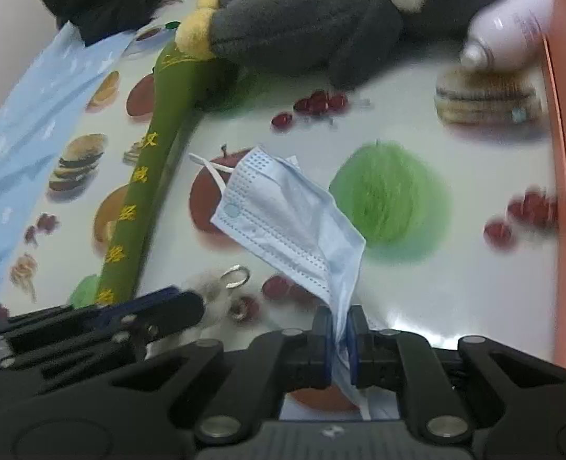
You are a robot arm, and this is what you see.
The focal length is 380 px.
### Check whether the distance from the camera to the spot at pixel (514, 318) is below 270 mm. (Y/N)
Y.

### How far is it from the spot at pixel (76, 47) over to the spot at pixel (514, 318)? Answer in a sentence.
The distance from the spot at pixel (76, 47) to the spot at pixel (514, 318) is 860 mm.

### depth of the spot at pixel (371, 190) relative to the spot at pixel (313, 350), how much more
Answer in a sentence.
Behind the spot at pixel (313, 350), at a greater camera distance, sits the spot at pixel (371, 190), by 178 mm.

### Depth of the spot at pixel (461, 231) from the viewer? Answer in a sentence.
From the lens, the spot at pixel (461, 231) is about 237 mm away.

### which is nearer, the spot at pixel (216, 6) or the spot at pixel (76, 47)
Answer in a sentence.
Out of the spot at pixel (216, 6) and the spot at pixel (76, 47), closest to the camera is the spot at pixel (216, 6).

